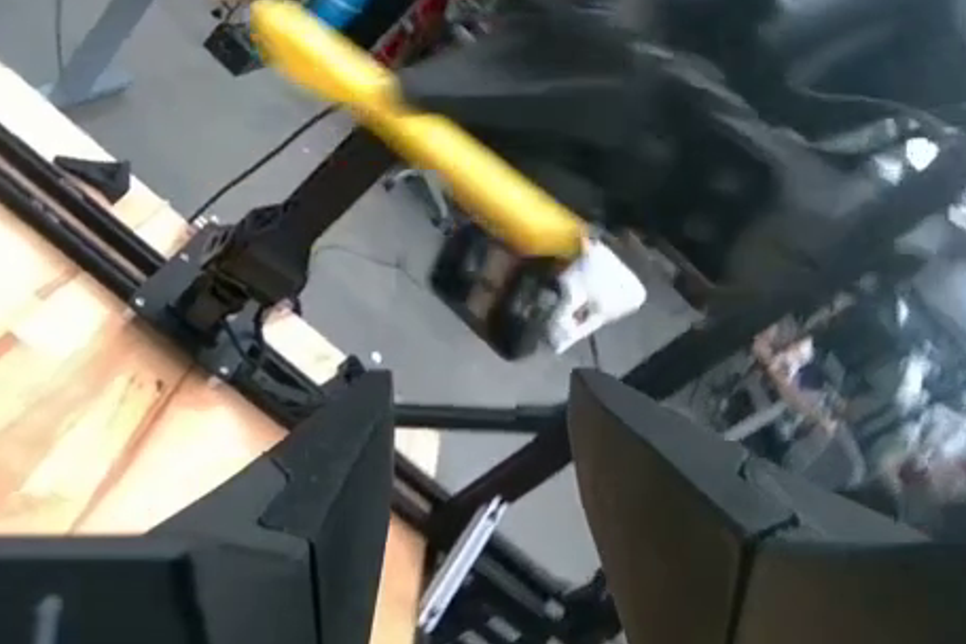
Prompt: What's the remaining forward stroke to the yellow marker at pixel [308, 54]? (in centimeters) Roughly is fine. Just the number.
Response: 12

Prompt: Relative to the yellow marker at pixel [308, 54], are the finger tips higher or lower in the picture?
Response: lower

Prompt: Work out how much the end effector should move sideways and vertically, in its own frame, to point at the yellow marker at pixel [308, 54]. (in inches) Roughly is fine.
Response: left: 2 / up: 2

